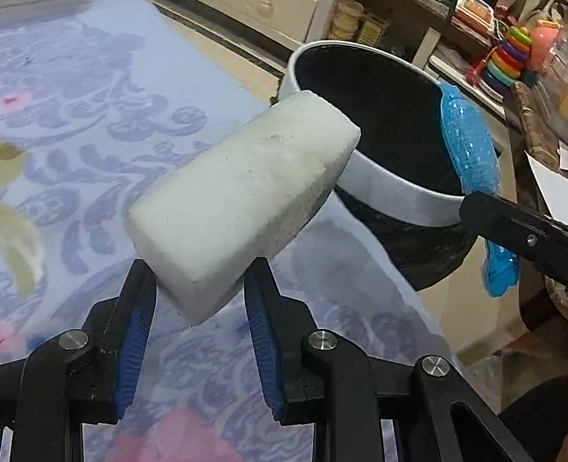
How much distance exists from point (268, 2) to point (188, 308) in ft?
4.328

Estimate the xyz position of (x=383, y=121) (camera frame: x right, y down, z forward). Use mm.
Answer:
(114, -116, 404)

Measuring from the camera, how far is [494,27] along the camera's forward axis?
958mm

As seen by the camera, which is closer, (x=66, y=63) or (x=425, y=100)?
(x=66, y=63)

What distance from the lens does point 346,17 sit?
44.02 inches

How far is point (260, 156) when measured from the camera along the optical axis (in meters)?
0.106

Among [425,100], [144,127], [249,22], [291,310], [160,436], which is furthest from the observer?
[249,22]

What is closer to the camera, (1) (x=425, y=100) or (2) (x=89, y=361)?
(2) (x=89, y=361)

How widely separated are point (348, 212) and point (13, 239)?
18.8cm

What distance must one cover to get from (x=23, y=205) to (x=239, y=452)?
0.503 feet

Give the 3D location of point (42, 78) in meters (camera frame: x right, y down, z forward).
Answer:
(-0.165, -0.103, 0.211)

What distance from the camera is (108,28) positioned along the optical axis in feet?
0.885

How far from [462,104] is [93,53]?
258mm

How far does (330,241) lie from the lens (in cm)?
21.5

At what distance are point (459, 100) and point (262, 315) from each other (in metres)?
0.143

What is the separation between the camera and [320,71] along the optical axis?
1.094 ft

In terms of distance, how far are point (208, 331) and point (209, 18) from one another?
1450mm

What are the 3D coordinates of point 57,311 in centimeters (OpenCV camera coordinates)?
(-9.3, 3.8, 14.0)

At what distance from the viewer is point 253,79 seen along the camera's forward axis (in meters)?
1.178

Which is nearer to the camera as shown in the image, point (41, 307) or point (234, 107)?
point (41, 307)

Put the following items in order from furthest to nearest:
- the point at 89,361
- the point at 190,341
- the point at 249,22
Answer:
the point at 249,22, the point at 190,341, the point at 89,361

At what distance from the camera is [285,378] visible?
7.8cm

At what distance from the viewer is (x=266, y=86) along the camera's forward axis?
117.9 cm
